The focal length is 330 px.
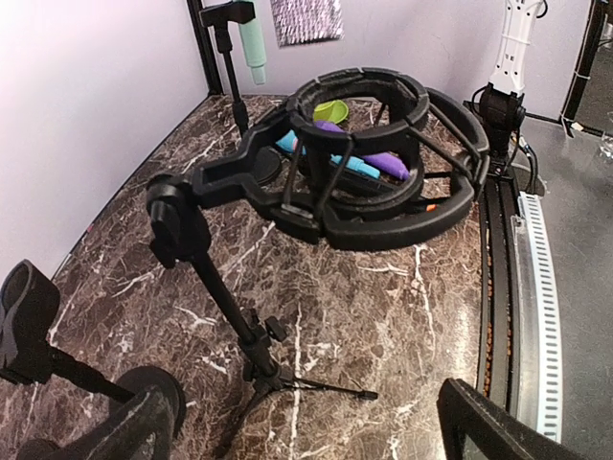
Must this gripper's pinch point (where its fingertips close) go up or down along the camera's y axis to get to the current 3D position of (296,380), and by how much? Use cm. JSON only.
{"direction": "down", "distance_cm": 11.7}

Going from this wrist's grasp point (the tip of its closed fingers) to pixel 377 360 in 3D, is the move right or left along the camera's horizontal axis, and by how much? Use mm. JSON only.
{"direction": "right", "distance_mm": 92}

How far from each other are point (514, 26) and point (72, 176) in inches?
33.31

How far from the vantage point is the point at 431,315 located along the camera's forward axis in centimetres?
39.0

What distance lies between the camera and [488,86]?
0.482 metres

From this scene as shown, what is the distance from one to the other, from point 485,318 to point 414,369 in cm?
12.1

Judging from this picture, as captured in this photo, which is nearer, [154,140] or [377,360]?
[377,360]

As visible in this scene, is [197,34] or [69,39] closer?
[69,39]

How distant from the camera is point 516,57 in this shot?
40.8cm

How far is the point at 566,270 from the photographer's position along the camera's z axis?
39.0cm

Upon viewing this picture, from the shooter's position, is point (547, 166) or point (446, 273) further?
point (547, 166)

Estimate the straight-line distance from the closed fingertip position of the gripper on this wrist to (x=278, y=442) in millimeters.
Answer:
284

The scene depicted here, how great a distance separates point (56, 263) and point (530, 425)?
2.668ft

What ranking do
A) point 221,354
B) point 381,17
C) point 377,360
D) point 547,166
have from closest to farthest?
point 377,360, point 221,354, point 547,166, point 381,17

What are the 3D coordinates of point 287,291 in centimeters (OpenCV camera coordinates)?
(-1.4, 8.2, 44.1)

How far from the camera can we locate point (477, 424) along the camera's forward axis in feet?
0.216

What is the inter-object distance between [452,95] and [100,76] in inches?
33.01

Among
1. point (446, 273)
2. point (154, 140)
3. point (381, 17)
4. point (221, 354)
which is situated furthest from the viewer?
point (154, 140)

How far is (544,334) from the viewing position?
338mm

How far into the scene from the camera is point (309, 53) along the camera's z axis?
0.790 m

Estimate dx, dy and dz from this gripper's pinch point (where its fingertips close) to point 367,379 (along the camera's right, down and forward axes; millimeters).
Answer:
(77, 118, 257)

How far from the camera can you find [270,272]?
1.524ft

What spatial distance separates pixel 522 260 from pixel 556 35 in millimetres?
580

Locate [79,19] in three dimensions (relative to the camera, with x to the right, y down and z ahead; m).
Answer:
(-0.430, -0.414, 0.450)

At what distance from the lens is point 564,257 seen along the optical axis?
40.5 cm

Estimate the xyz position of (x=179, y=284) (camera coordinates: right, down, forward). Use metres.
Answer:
(-0.178, 0.079, 0.468)

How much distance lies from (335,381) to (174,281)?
10.93 inches
